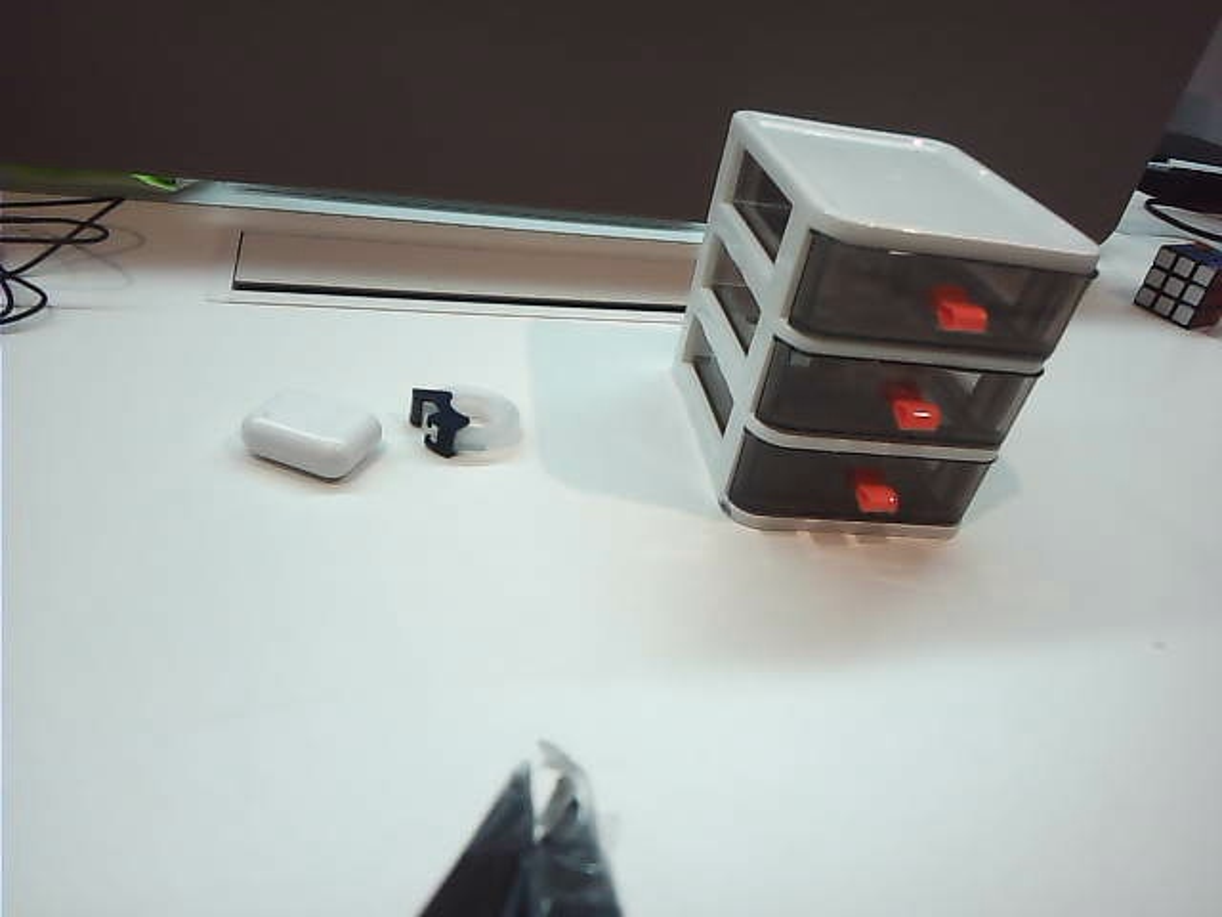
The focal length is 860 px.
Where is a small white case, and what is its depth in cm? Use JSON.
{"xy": [302, 430], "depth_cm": 39.3}
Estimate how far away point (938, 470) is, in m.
0.41
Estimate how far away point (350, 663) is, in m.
0.32
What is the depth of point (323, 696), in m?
0.30
